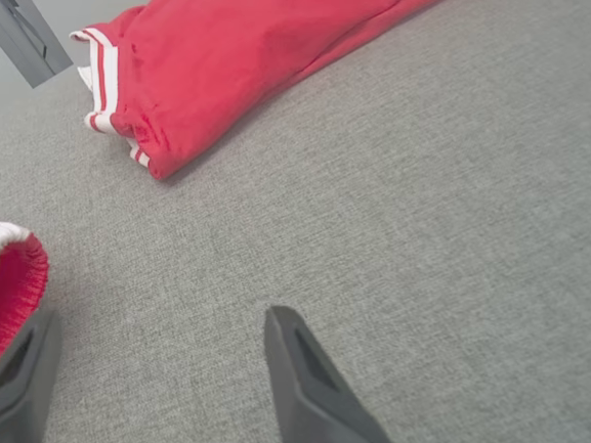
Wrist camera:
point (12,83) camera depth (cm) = 62.8
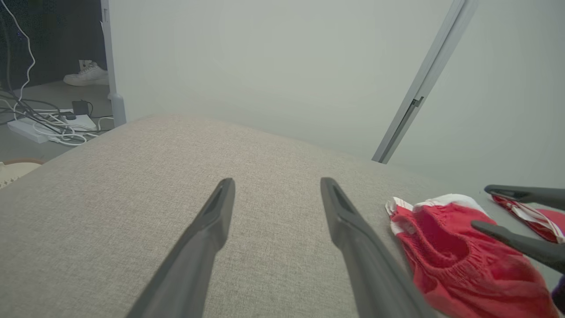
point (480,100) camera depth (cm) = 65.7
